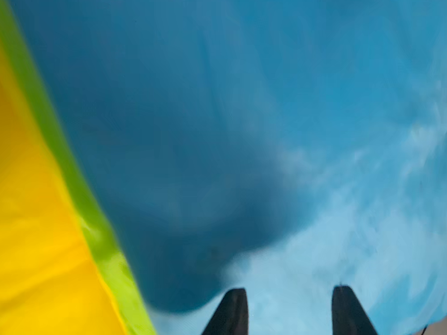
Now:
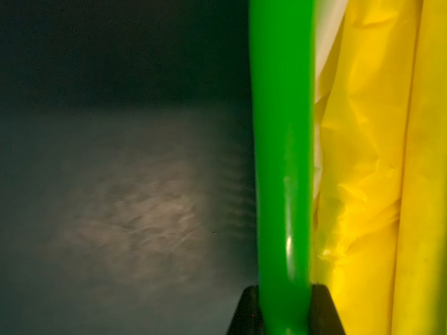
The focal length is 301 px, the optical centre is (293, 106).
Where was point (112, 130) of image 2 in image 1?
out of view
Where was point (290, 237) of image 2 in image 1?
moved
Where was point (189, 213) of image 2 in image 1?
out of view
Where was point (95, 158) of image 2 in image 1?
out of view
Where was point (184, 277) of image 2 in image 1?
out of view
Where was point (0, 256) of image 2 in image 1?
out of view
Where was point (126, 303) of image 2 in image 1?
out of view
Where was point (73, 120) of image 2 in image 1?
out of view
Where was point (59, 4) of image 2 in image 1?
out of view
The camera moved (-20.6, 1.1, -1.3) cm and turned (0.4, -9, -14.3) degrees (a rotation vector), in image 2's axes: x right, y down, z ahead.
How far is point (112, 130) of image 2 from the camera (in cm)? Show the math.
In image 1: out of view, so can't triangulate
Depth ≈ 14.0 cm
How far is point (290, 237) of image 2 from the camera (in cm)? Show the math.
In image 1: it moved, so can't triangulate
Depth ≈ 7.4 cm
